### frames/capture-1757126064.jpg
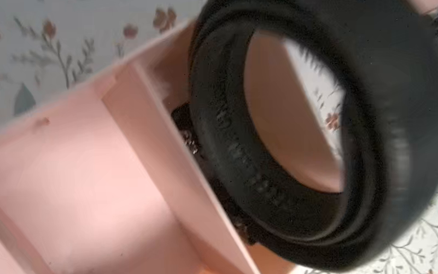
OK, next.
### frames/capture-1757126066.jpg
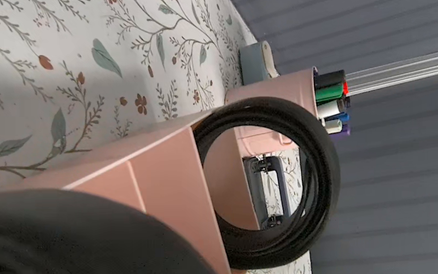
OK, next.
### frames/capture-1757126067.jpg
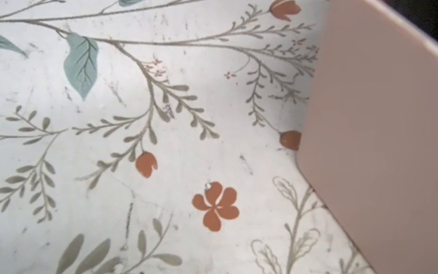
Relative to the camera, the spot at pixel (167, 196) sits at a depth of 131 millimeters.
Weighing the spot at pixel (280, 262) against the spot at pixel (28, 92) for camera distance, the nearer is the spot at pixel (280, 262).
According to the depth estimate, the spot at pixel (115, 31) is 184 millimeters from the camera.
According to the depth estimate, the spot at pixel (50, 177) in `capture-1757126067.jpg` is 138 millimeters from the camera.
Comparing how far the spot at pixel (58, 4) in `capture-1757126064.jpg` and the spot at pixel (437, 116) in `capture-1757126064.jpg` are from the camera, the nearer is the spot at pixel (437, 116) in `capture-1757126064.jpg`.
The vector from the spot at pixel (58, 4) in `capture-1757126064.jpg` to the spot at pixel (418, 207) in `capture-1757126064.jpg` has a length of 191 millimeters.
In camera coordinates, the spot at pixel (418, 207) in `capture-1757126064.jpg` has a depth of 114 millimeters.
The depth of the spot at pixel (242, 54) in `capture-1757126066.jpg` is 560 millimeters.
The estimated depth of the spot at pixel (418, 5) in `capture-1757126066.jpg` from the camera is 671 millimeters.
